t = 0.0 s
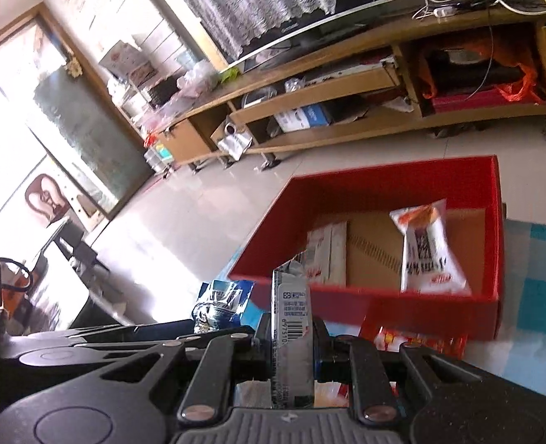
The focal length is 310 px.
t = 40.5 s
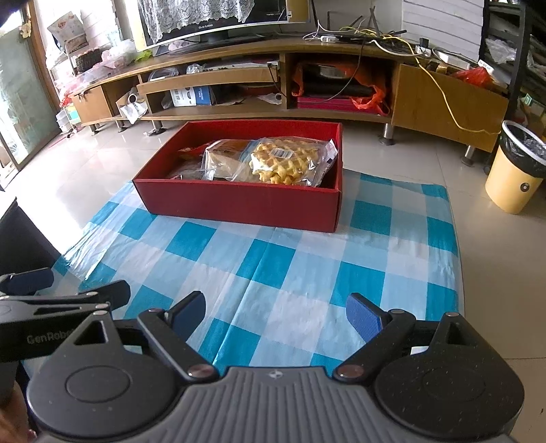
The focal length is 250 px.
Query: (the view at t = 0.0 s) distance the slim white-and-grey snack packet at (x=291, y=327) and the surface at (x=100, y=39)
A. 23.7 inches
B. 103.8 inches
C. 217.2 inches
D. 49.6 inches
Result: B.
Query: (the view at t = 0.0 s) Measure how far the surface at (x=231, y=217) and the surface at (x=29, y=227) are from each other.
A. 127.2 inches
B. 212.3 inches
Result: A.
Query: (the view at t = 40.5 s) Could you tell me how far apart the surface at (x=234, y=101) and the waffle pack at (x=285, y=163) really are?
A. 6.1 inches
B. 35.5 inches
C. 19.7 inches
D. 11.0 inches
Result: B.
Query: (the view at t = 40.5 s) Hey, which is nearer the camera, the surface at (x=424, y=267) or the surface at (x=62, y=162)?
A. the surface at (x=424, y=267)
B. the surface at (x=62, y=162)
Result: A.
